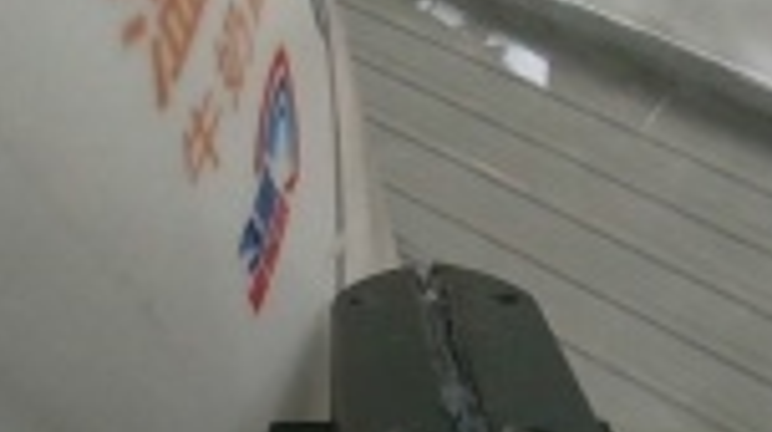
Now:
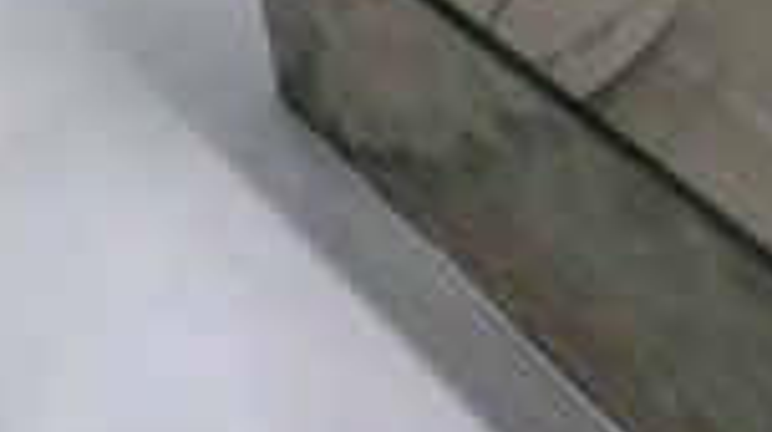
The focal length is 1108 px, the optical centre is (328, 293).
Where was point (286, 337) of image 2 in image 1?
out of view
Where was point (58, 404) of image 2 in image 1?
out of view
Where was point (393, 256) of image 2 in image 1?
out of view
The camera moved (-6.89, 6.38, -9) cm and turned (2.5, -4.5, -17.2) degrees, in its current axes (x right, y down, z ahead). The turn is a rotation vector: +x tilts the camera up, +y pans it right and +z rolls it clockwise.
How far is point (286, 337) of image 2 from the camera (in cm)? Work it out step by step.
Match in image 1: out of view, so can't triangulate
Depth by eye ≈ 24.1 cm
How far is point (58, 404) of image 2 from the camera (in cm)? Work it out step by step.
Match in image 1: out of view, so can't triangulate
Depth by eye ≈ 23.6 cm
